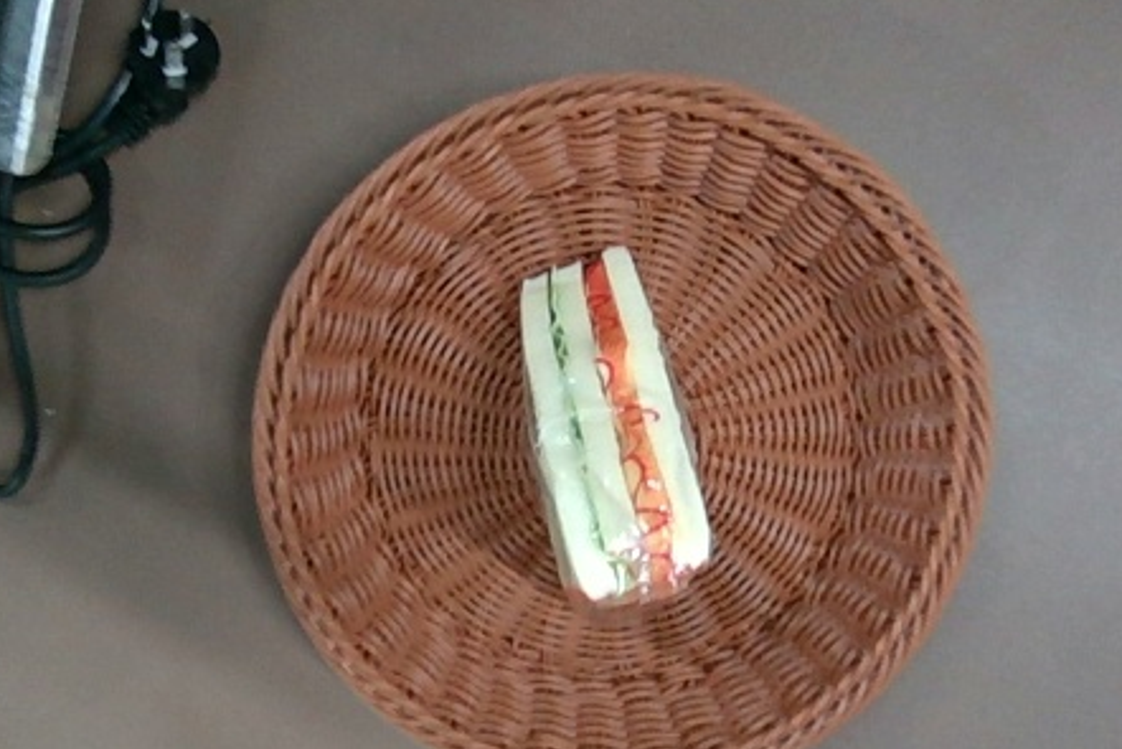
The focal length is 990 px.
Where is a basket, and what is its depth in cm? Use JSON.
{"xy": [448, 625], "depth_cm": 45.3}
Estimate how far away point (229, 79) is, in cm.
42.8
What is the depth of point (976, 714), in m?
0.465
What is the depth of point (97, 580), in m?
0.472
